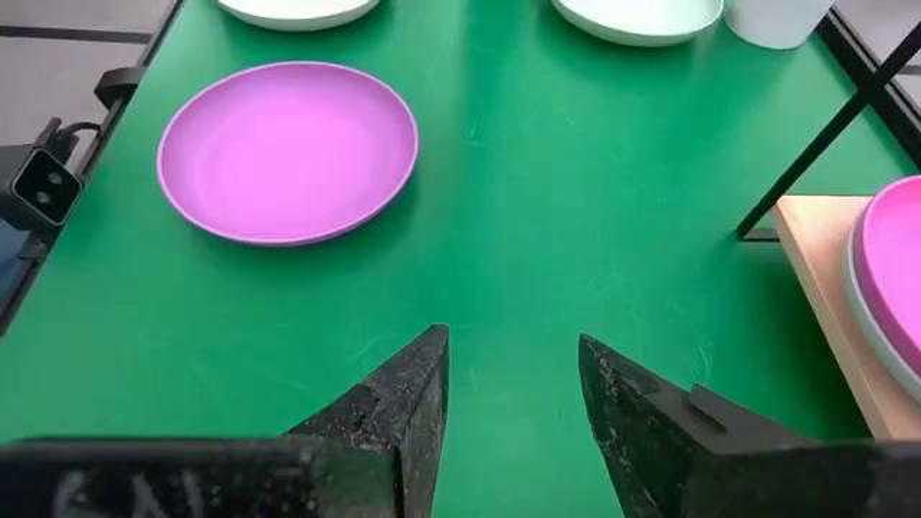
**Question:** Looking at this photo, which direction (right or left) should the gripper shift to avoid the purple plate at 285,156?
**Answer:** right

**Question:** The purple plate at 285,156: which way does the pink plate at 887,243 have to move to get there, right or left?
**Answer:** left

**Question:** With respect to the picture, does the pink plate at 887,243 head down or up to reach the purple plate at 285,156?
**Answer:** up

